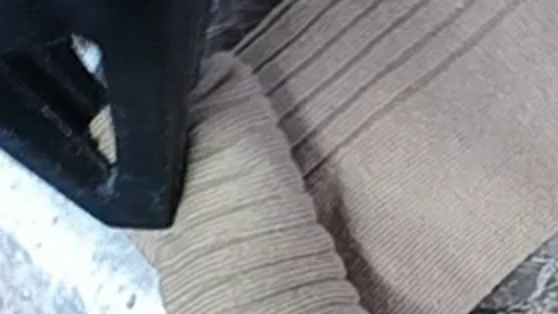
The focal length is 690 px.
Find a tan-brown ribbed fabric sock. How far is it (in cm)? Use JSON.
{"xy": [471, 69], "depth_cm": 14.7}
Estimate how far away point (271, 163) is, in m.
0.13
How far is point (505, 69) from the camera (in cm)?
14.6
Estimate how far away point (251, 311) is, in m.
0.12
